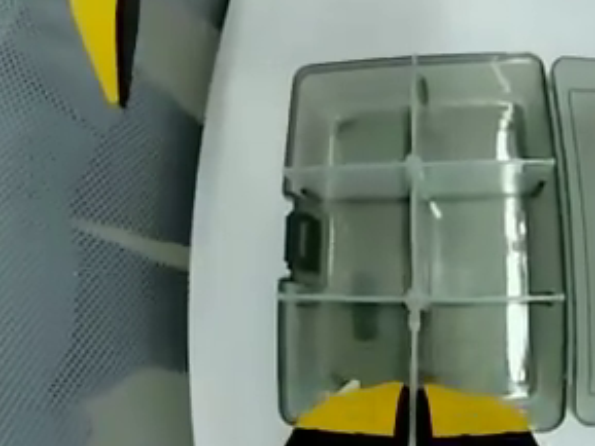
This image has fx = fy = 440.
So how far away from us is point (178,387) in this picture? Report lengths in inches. ~11.3 inches.
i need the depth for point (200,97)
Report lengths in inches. ~11.8 inches.
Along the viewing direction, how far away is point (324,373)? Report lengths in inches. ~8.4 inches.
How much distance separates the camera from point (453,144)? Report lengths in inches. ~8.2 inches.
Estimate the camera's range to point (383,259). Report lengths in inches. ~8.3 inches.
